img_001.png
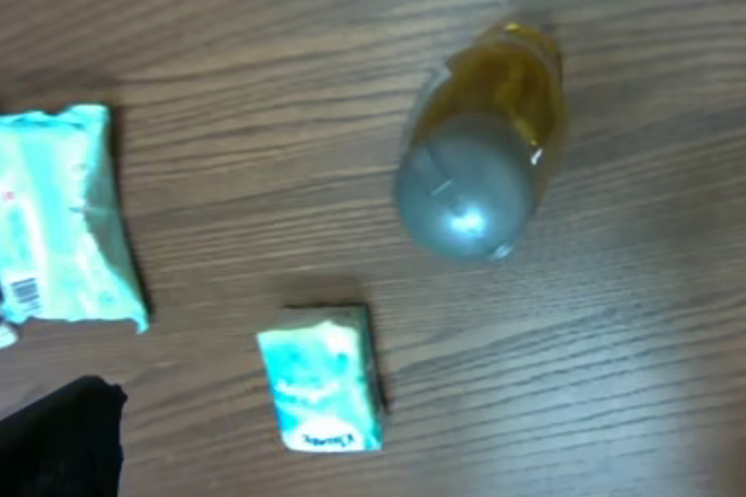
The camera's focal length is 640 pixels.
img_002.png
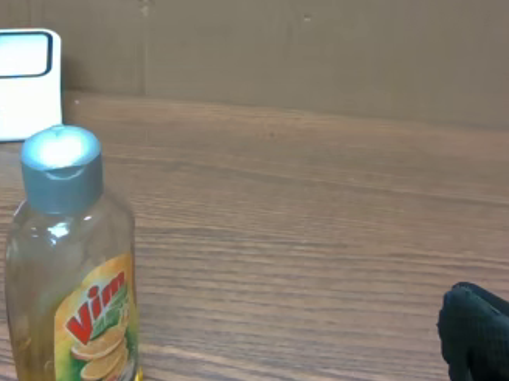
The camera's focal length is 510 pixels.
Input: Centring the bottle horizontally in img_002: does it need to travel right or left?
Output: right
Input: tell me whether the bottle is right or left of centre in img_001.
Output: right
